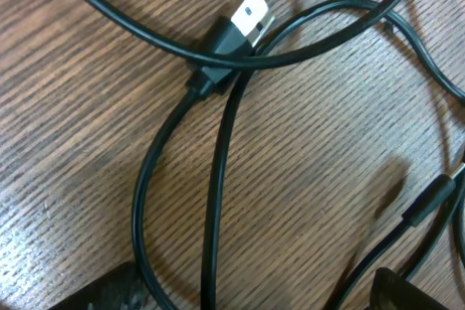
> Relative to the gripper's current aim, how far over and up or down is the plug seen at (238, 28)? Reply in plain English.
You point straight at the plug seen at (238, 28) after moving 0.006 m to the left and 0.066 m up.
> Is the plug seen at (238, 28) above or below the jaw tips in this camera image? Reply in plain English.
The plug seen at (238, 28) appears above the jaw tips in the camera image.
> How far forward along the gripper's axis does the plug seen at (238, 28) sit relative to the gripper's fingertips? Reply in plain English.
Along the tool axis, the plug seen at (238, 28) sits beyond the tool tip by 0.032 m.
